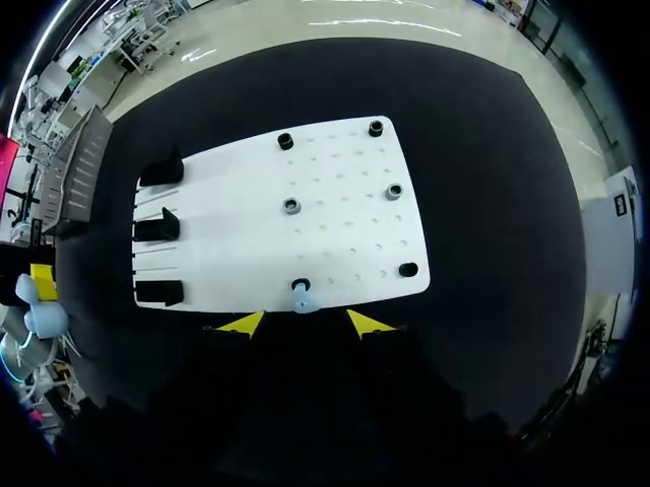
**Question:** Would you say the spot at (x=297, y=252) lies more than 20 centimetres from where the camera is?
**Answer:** No

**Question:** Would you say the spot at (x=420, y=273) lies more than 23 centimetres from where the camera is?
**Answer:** No

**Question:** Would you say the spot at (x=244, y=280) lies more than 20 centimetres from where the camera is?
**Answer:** No

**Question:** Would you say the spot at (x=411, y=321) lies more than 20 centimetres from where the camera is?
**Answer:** No

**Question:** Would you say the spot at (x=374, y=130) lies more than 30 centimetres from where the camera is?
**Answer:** No

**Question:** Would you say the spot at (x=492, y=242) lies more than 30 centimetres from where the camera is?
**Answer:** No

